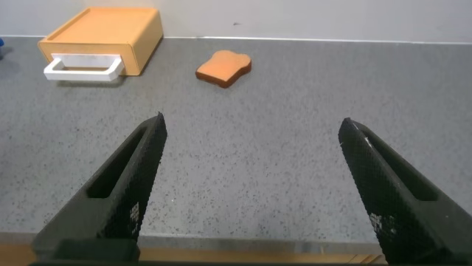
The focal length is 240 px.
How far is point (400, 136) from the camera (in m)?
0.402
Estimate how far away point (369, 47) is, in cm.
63.5
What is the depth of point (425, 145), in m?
0.386
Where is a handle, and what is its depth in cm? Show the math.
Location: (72, 60)
Opposite edges: (46, 67), (123, 67)
Apparent size = 123 - 46 = 77 px
Physical size ~ 15.4 cm
Distance from the camera = focal length * physical size / apparent size = 240 * 15.4 / 77 = 48.0 cm
